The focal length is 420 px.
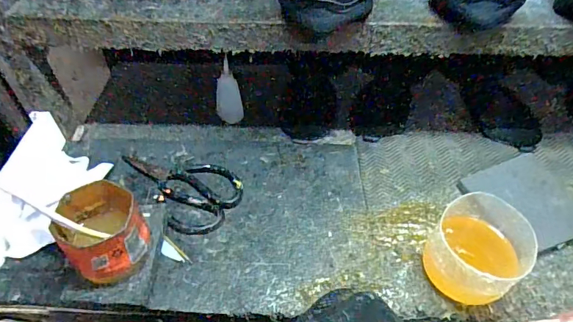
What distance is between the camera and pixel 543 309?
43.1cm

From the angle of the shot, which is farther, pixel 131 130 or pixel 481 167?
pixel 131 130

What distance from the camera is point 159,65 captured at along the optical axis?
0.621 meters

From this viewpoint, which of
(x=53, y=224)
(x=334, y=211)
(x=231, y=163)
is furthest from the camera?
(x=231, y=163)

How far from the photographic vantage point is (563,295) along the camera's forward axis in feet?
1.441

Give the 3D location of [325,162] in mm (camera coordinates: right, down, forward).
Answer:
(54, 3, 577)

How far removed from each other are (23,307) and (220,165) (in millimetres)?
274

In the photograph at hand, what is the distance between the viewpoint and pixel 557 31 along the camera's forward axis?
1.493ft

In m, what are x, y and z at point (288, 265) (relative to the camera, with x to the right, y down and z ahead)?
(0.002, 0.118, 0.475)

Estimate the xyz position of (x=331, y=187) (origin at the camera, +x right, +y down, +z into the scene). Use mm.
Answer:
(59, 34, 550)

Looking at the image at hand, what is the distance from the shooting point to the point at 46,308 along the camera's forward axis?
446 mm

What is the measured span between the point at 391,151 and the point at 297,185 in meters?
0.141

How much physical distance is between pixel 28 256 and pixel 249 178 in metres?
0.272

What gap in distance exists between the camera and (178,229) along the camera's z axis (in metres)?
0.503

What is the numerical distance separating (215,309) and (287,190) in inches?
6.88

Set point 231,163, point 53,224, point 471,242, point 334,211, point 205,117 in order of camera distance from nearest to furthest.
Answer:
point 53,224, point 471,242, point 334,211, point 231,163, point 205,117

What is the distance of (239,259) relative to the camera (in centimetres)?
48.3

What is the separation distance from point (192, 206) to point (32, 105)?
24.9 centimetres

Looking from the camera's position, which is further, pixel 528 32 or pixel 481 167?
pixel 481 167

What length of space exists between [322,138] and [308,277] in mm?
224

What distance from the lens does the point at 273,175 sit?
0.561 meters

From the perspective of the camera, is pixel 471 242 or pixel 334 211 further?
pixel 334 211

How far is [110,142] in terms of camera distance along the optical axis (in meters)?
0.611
